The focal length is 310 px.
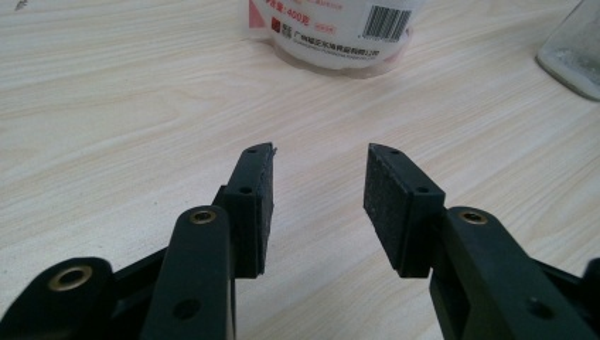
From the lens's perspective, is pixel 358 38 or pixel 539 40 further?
pixel 539 40

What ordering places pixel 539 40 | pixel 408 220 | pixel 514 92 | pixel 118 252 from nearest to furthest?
pixel 408 220, pixel 118 252, pixel 514 92, pixel 539 40

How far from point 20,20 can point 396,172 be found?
27.4 centimetres

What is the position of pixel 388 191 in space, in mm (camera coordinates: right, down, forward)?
(26, 6, 92)

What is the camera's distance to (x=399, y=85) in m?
0.23

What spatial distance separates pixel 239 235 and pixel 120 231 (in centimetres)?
9.1

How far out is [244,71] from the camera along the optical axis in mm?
215

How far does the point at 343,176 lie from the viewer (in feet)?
0.58

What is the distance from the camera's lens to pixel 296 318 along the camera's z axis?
132 mm

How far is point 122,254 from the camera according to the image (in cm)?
13.6

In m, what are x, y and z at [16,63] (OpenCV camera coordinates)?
(-0.176, -0.067, 0.190)

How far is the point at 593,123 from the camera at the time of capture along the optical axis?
0.24 metres

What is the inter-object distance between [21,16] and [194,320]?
0.28 m

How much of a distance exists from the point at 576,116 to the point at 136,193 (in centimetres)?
31.7

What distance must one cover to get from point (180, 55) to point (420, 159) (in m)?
0.18

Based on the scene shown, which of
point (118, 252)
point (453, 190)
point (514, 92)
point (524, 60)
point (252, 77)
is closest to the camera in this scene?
point (118, 252)

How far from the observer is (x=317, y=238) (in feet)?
0.50

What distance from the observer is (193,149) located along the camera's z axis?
172 millimetres

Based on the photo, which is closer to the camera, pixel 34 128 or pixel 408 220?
pixel 408 220

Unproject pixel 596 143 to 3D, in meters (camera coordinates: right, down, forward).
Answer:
(0.219, -0.019, 0.225)

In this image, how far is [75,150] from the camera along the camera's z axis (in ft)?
0.53

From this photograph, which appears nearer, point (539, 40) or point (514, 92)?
point (514, 92)

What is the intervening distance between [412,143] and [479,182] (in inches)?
1.81
